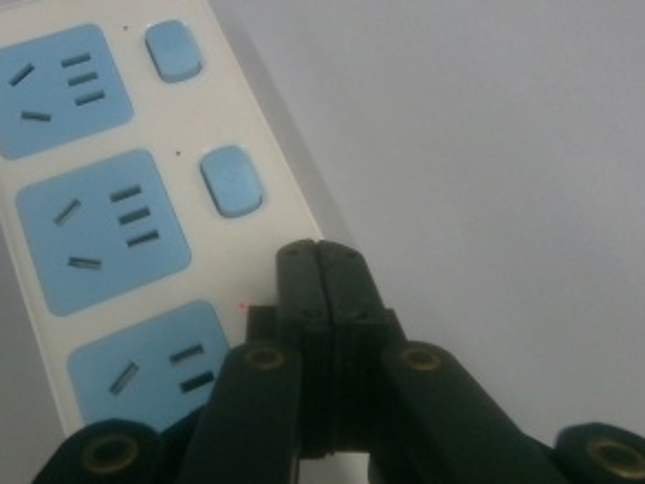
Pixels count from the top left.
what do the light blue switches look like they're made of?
they look like they're made of plastic.

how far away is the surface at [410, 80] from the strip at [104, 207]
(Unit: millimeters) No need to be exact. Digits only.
115

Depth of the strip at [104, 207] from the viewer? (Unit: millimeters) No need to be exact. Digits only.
111

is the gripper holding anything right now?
no, its jaws are closed with nothing visible between them.

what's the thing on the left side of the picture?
it's a power strip with blue sockets and switches.

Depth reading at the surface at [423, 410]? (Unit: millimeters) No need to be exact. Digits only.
62

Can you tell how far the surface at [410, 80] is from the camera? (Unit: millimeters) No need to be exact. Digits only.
173

